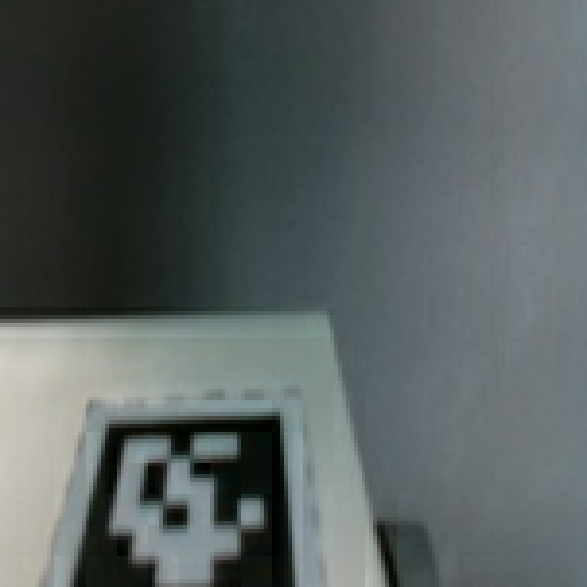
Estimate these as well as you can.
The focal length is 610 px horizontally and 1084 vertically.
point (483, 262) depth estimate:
14.6 cm
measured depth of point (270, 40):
12.9 cm
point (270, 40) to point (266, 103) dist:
0.8 cm
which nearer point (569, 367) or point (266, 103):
Point (266, 103)
